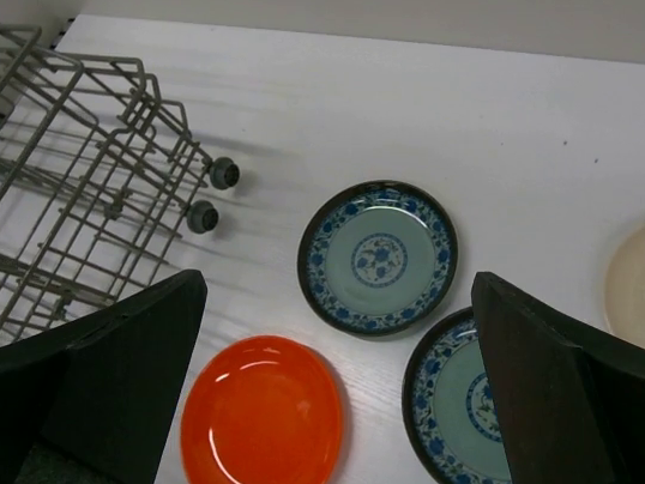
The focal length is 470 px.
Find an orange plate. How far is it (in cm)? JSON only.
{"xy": [263, 410], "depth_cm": 41.3}
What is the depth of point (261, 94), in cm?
57.5
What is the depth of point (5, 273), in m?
0.550
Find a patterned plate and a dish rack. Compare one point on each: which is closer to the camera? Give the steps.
Patterned plate: pixel (377, 249), depth ≈ 44.7 cm
Dish rack: pixel (58, 162), depth ≈ 63.3 cm
Comparison: 44.7 < 63.3
Answer: patterned plate
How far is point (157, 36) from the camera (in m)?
0.681
